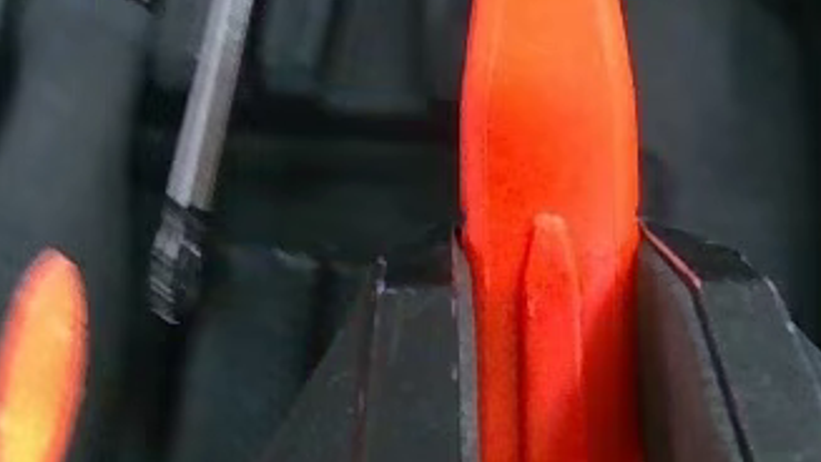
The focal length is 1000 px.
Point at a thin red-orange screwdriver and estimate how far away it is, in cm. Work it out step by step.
Position in the image: (543, 48)
Opposite edges: (461, 168), (639, 163)
Size in pixels = √((639 − 461)² + (168 − 163)²) = 178 px
True size ≈ 1.6 cm
Depth = focal length × true size ÷ size in pixels = 1000 × 1.6 ÷ 178 = 9.0 cm
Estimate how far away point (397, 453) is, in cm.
6.4
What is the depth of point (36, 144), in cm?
12.6
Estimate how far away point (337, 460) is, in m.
0.065
